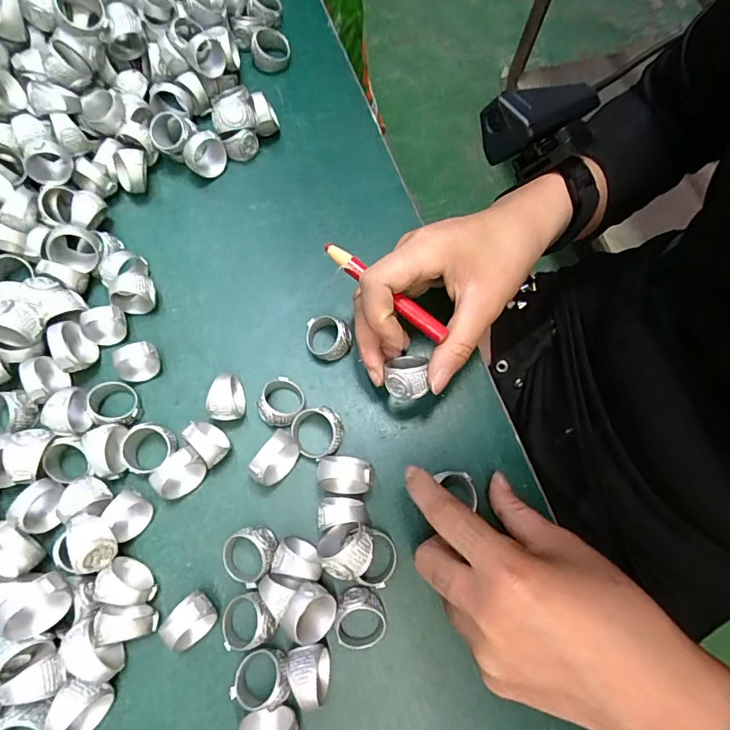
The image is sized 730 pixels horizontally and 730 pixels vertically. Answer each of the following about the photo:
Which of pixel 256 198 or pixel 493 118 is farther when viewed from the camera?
pixel 256 198

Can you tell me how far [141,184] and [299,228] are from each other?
102 mm

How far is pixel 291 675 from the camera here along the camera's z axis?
0.204 m

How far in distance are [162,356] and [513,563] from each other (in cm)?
21.4

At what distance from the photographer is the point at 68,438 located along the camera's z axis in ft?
0.792

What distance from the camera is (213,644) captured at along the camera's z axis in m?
0.228

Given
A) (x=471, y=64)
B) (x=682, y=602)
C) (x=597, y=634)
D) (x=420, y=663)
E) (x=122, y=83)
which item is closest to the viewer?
(x=597, y=634)

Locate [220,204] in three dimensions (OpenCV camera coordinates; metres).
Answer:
(-0.095, -0.105, 0.305)

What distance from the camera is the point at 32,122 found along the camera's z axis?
0.277 m

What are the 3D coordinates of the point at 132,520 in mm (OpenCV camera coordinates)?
(-119, 80, 239)

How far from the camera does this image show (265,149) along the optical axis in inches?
12.59

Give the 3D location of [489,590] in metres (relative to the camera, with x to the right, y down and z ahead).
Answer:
(0.048, 0.086, 0.177)

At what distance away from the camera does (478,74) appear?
4.397ft

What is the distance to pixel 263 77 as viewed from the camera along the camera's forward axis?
0.338 metres

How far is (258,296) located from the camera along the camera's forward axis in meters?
0.288

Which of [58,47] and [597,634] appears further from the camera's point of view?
[58,47]

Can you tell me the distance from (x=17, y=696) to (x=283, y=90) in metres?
0.376

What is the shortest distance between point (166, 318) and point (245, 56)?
213 mm

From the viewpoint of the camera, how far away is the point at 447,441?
0.849 ft

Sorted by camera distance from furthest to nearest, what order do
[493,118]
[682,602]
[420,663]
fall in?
[682,602] > [493,118] > [420,663]

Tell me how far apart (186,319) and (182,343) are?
16 mm

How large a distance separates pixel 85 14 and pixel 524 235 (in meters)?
0.298
